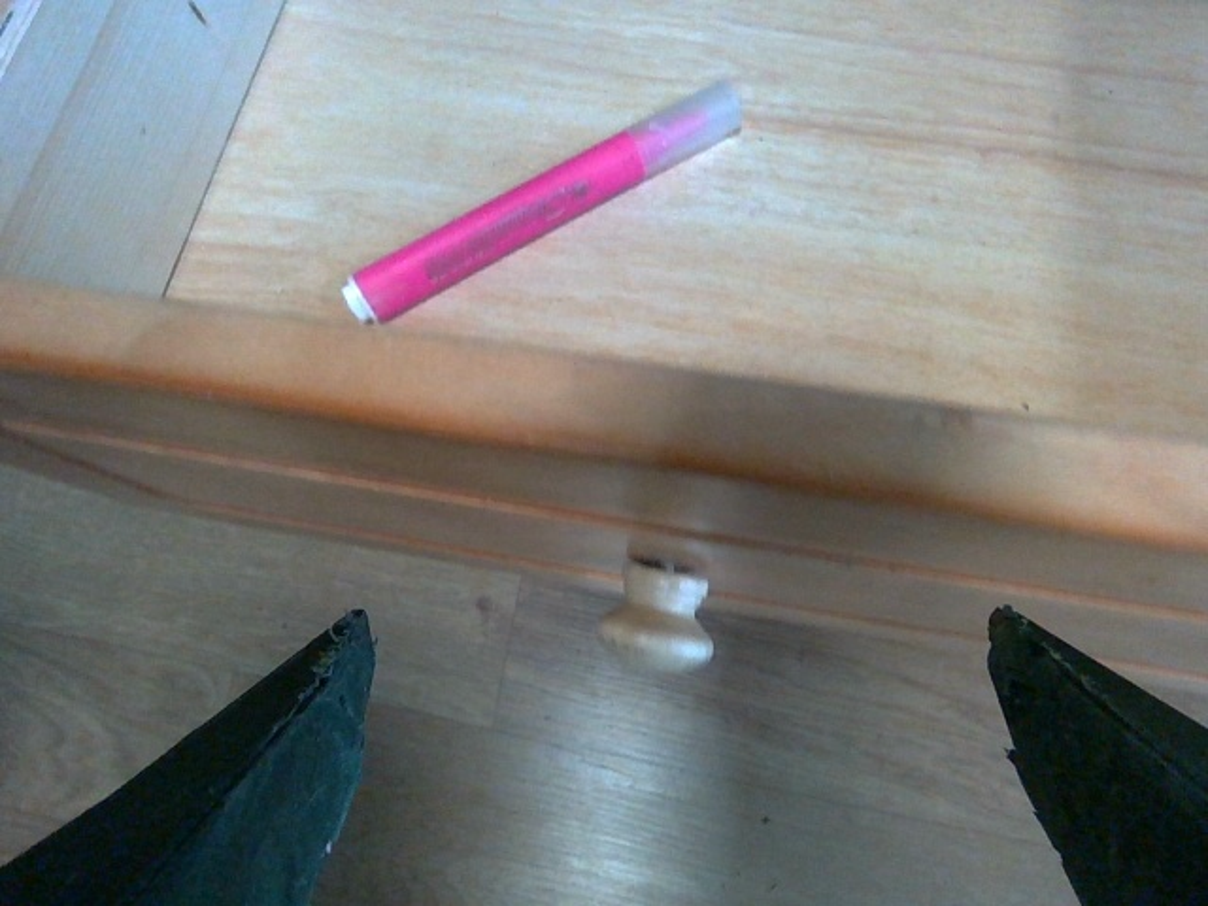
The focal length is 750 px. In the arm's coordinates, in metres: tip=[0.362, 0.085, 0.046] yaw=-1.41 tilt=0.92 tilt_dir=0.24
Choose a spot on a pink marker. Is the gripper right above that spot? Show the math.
Pink marker: pixel (387, 287)
Where the gripper would land: (671, 678)
Gap right in the image ≈ -0.076 m
Gap up in the image ≈ 0.108 m
Image right, in the arm's axes = (cos(yaw), sin(yaw)) = (cos(-1.41), sin(-1.41)) = (0.160, -0.987)
Image up, in the arm's axes = (-sin(yaw), cos(yaw)) = (0.987, 0.160)
Move = gap right · image right + gap up · image up = -0.076 · (0.160, -0.987) + 0.108 · (0.987, 0.160) = (0.094, 0.092) m
Goal = tip + move = (0.362, 0.085) + (0.094, 0.092) = (0.456, 0.177) m
Distance to move = √(0.094² + 0.092²) = 0.132 m
Lined up (within 0.02 m)? 0.132 ≥ 0.02, so no
